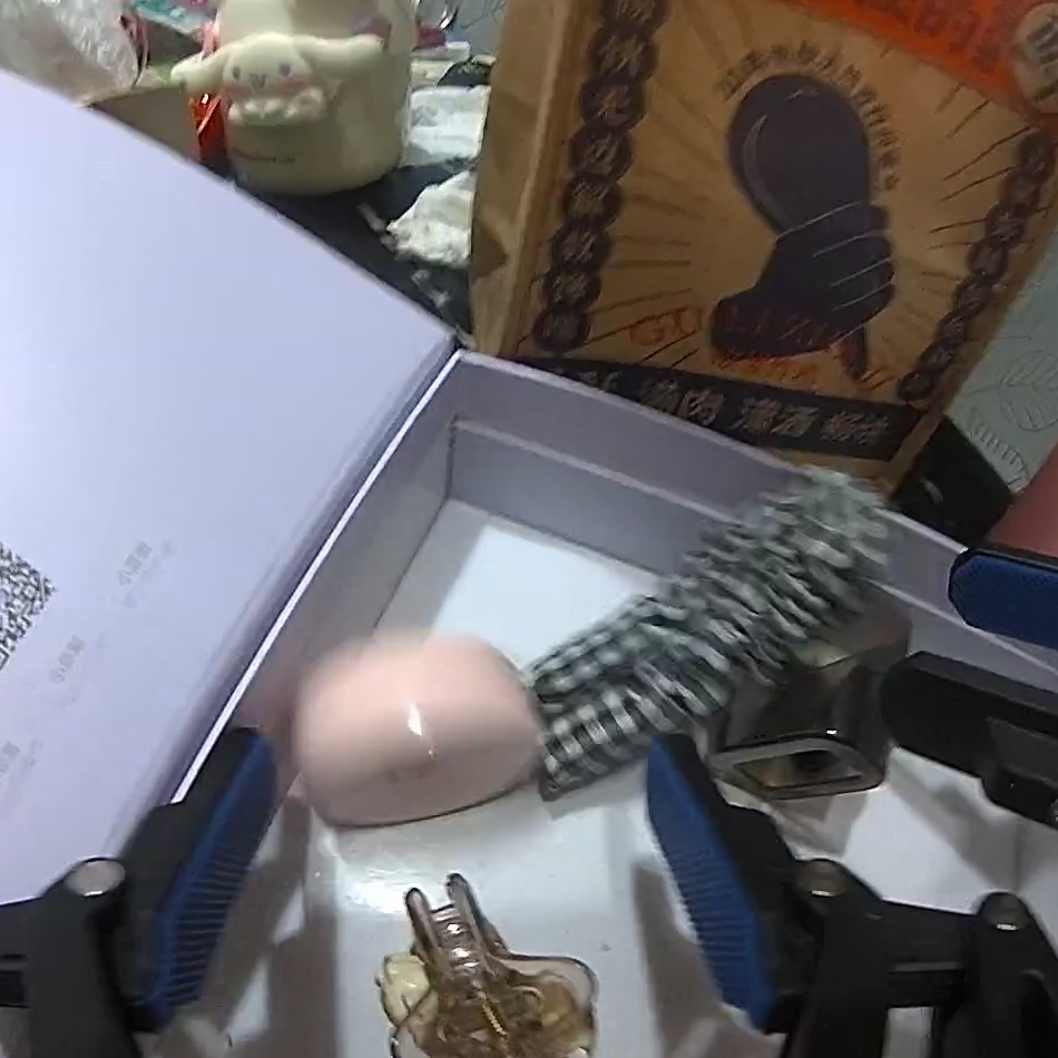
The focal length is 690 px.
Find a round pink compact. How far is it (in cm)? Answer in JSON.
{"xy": [409, 725], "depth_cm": 12.7}
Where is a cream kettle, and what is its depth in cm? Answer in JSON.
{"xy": [316, 7], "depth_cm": 21.2}
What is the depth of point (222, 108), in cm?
26.6
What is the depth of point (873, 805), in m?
0.160
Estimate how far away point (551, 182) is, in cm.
13.0
